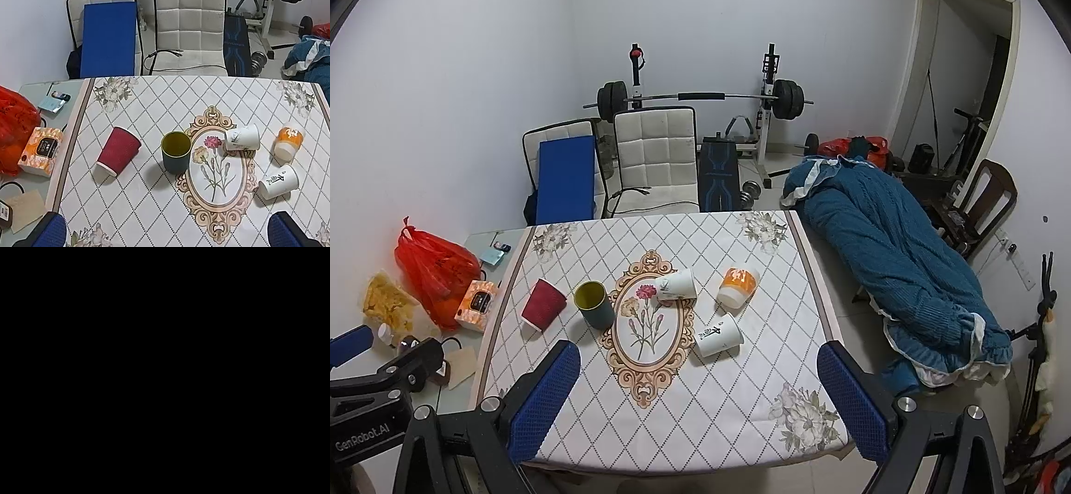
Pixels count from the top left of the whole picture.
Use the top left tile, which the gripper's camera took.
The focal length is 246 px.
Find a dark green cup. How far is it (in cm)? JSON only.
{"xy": [175, 152], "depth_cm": 60.1}
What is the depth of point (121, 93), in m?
0.804
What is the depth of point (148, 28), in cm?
224.8
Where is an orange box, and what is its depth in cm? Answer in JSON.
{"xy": [41, 150], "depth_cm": 62.4}
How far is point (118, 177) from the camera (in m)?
0.633
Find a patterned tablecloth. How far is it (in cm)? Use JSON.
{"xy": [149, 229], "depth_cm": 55.3}
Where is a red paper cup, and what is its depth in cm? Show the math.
Position in the image: (118, 150)
Endpoints: (107, 168), (130, 133)
Apparent size = sqrt((130 - 107)^2 + (168 - 133)^2) = 42 px
True size: about 10.6 cm
Distance from the camera = focal length * true size / apparent size = 246 * 10.6 / 42 = 62.1 cm
